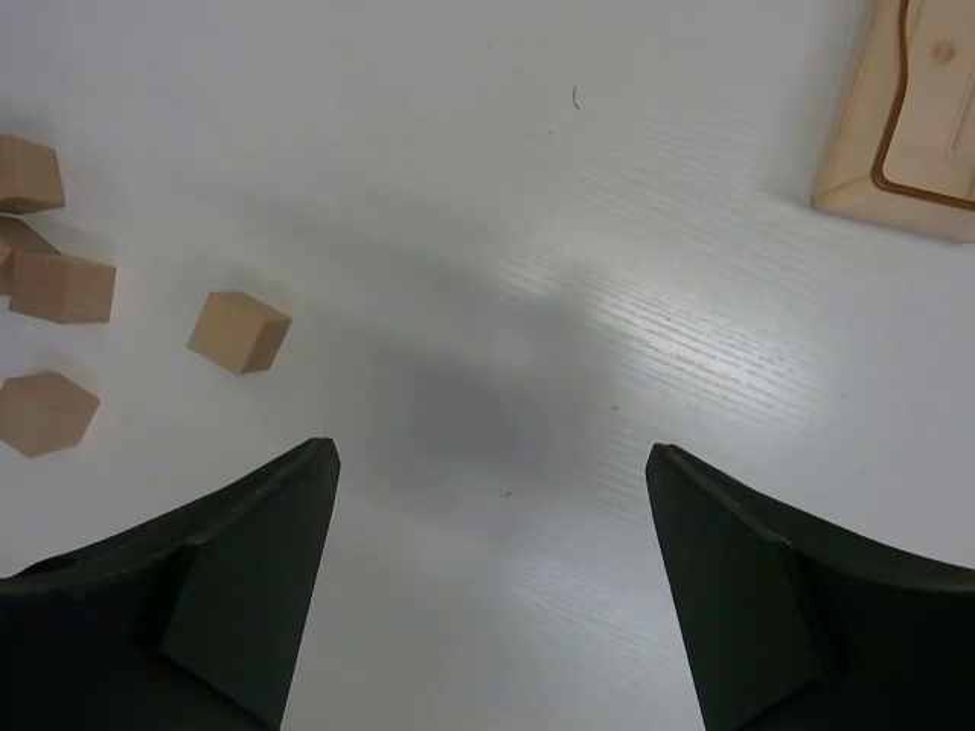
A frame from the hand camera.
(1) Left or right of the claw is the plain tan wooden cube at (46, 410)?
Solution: Confirmed: left.
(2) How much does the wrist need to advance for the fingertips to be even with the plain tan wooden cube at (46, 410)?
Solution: 9.6 centimeters from the fingertips.
